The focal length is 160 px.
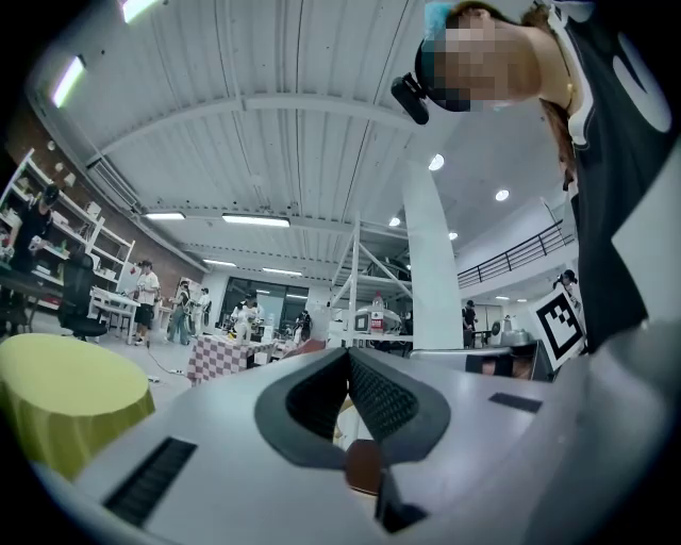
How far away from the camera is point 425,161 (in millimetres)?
1423

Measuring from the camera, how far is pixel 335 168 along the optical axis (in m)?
1.911

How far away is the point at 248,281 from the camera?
5.186 metres

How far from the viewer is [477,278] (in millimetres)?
5925

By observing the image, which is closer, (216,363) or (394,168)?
(216,363)

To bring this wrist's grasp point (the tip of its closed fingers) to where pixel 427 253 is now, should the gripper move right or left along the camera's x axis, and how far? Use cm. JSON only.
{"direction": "right", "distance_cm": 60.8}

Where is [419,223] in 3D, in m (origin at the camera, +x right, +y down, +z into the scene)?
(0.620, -0.356, 1.189)

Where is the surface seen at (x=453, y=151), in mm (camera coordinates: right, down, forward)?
(2888, -3007, 3114)

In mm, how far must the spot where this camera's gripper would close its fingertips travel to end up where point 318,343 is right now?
2821

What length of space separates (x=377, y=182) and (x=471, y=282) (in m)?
7.083

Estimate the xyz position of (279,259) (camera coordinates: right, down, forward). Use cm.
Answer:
(-191.2, -24.3, 464.0)

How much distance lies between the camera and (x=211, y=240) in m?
3.829

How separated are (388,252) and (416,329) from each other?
3.003 ft

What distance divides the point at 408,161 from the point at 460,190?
4.379m

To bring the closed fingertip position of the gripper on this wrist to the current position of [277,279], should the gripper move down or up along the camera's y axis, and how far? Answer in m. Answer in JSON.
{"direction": "down", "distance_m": 0.372}

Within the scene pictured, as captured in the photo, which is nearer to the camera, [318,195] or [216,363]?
[216,363]

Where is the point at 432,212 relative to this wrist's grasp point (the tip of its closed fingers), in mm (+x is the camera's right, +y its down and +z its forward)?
(746, -514, 1091)

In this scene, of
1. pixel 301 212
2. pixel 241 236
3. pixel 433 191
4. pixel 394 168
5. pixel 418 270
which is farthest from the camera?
pixel 241 236

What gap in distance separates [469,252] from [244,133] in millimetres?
8990

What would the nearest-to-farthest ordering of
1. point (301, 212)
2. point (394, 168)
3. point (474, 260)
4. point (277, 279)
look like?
point (394, 168) → point (301, 212) → point (277, 279) → point (474, 260)

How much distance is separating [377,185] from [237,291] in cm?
546.5

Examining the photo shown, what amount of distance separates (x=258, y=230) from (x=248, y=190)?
4.106 ft

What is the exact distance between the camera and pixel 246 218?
2364mm

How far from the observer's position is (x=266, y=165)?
186.1cm

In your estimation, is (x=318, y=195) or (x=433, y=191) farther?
(x=318, y=195)

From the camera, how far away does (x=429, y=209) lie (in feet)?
3.970

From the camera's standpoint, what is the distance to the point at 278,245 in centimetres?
397.5
